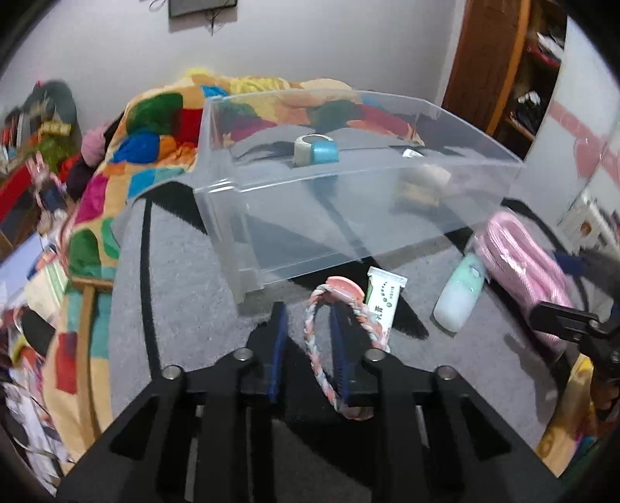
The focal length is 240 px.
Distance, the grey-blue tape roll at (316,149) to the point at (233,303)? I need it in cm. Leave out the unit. 13.2
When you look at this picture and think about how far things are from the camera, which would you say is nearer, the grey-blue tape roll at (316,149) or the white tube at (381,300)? white tube
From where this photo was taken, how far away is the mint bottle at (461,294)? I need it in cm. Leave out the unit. 12.0
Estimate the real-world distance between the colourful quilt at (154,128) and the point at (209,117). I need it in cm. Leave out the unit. 48.1
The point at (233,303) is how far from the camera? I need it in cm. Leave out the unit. 12.7
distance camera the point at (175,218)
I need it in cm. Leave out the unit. 16.9
